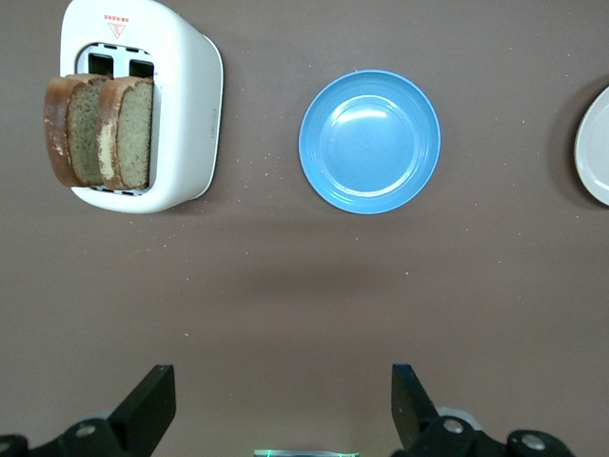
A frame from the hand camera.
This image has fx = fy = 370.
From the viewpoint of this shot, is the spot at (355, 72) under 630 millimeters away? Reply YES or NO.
YES
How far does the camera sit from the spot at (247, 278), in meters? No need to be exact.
Approximately 0.60 meters
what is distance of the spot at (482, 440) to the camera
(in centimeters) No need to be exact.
Approximately 10 centimeters
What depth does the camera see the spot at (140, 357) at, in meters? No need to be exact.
Approximately 0.64 meters
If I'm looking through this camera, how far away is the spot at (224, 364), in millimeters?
Approximately 638 millimeters
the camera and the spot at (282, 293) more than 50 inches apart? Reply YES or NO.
NO
